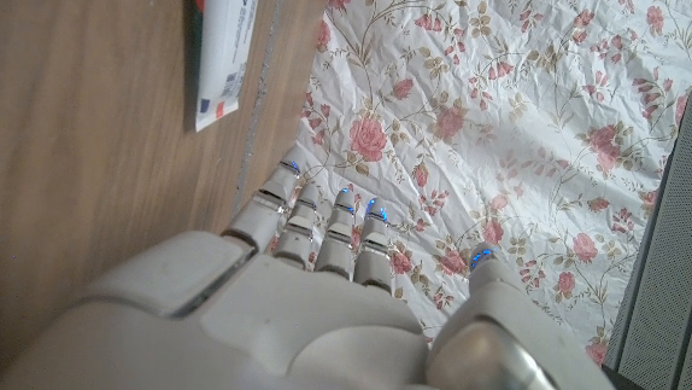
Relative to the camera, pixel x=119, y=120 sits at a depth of 4.8in.
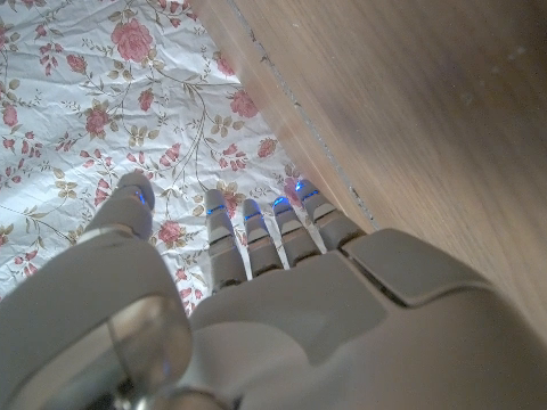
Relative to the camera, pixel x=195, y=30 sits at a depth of 21.1in.
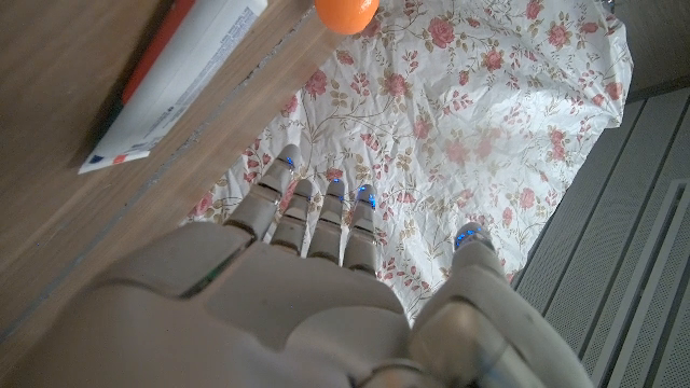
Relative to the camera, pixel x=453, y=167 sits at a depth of 26.4in.
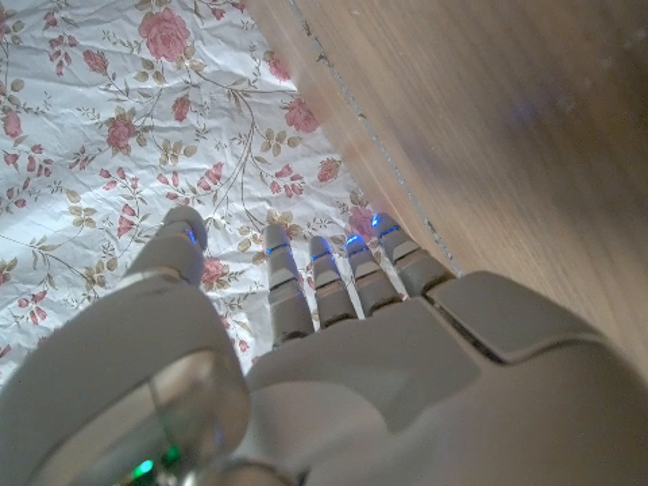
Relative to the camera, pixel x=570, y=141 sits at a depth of 3.6in.
